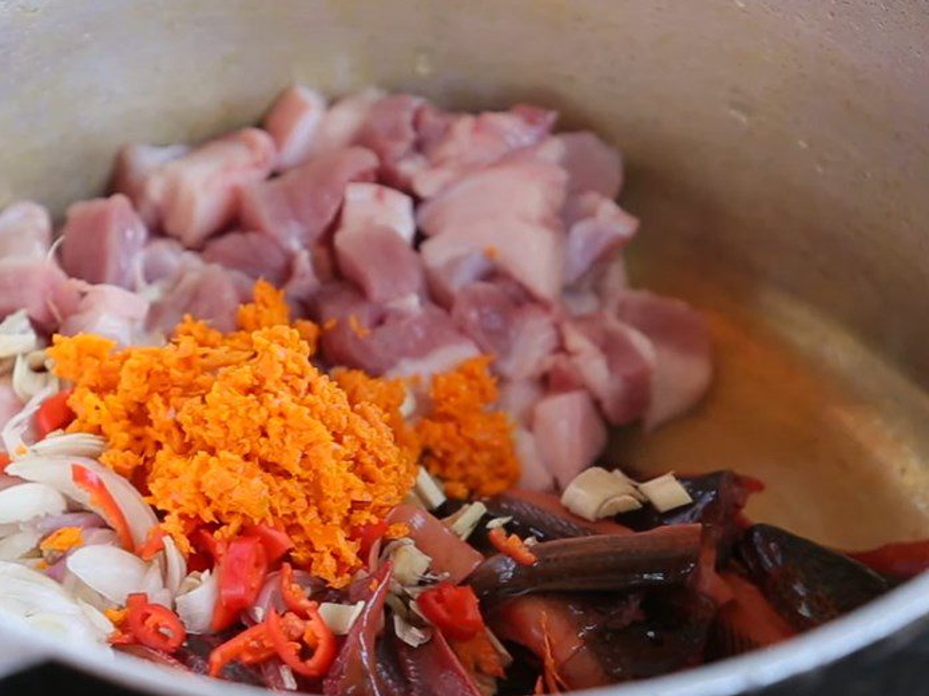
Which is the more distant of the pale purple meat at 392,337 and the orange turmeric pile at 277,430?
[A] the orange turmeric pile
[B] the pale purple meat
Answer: [B] the pale purple meat
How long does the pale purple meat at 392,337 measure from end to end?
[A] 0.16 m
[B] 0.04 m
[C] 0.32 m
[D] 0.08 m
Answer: [B] 0.04 m
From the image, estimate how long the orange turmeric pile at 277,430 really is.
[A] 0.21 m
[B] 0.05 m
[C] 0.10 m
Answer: [C] 0.10 m
